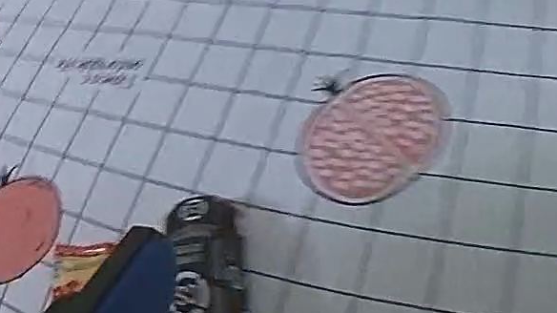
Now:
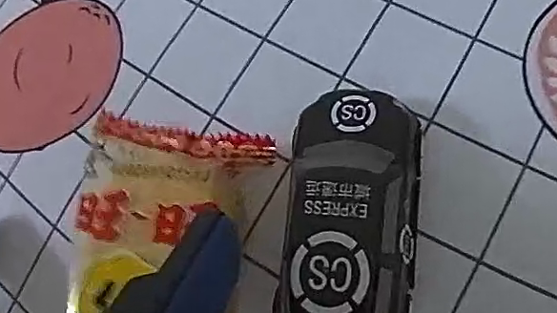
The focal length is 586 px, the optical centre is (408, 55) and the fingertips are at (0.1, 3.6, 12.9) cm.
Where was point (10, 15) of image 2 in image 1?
out of view
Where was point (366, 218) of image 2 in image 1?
[202, 260]
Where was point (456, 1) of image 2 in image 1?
[255, 129]
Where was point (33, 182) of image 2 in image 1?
[19, 298]
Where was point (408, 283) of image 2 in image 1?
[242, 300]
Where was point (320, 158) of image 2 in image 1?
[177, 236]
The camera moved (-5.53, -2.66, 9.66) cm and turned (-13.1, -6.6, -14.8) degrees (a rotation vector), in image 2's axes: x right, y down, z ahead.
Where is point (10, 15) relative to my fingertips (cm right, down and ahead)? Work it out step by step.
In image 1: out of view, so can't triangulate
Depth ≈ 19.3 cm
Right of the camera ≈ -15.8 cm
Down from the camera ≈ -1.6 cm
Offset = (right, down, depth) - fingertips = (-15.8, -1.6, 19.3) - (0.1, 3.6, 12.9) = (-15.9, -5.2, 6.4) cm
Between the fingers? no
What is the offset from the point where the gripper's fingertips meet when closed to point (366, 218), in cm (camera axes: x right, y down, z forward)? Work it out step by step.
In image 1: (202, 260)
Lens distortion: too large to triangulate
Depth ≈ 12.8 cm
Right of the camera = (x - centre x) × depth / focal length = (366 - 408) × 12.8 / 586 = -0.9 cm
Down from the camera = (y - centre y) × depth / focal length = (218 - 55) × 12.8 / 586 = 3.6 cm
Offset = (right, down, depth) - fingertips = (-0.9, 3.6, 12.8) - (0.1, 3.6, 12.9) = (-1.0, 0.0, -0.1) cm
Between the fingers? yes
